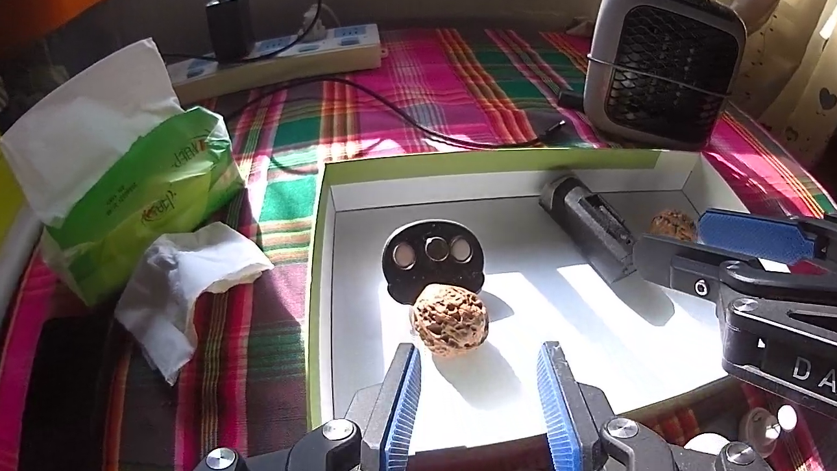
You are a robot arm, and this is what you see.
Which way, right or left in the camera view, would the small black-grilled fan at pixel (x=663, y=79) need to slide to close the horizontal gap with the green tissue pack at pixel (x=134, y=193)?
[A] right
[B] left
=> [B] left
Tap the small black-grilled fan at pixel (x=663, y=79) on its side farthest from the walnut at pixel (x=450, y=322). Does it scoot left or right as the camera sees it?
[A] left
[B] right
=> [A] left
Flicking between left and right images of a stereo camera here, which would appear to jump more: the small black-grilled fan at pixel (x=663, y=79) or the crumpled tissue at pixel (x=186, y=280)?
[A] the crumpled tissue
[B] the small black-grilled fan
=> [A] the crumpled tissue
If a robot asked for the item further right, in the camera's view, chose wrongly, which did it take, the walnut at pixel (x=450, y=322) or the crumpled tissue at pixel (x=186, y=280)?
[A] the walnut
[B] the crumpled tissue
=> [B] the crumpled tissue
If the robot was trying to centre the crumpled tissue at pixel (x=186, y=280), did its aim overshoot to the left?
[A] no
[B] yes
=> [A] no
If the photo were a map with north at the top, would the green tissue pack at pixel (x=134, y=193) be south of the small black-grilled fan at pixel (x=663, y=79)?
[A] no
[B] yes
=> [B] yes
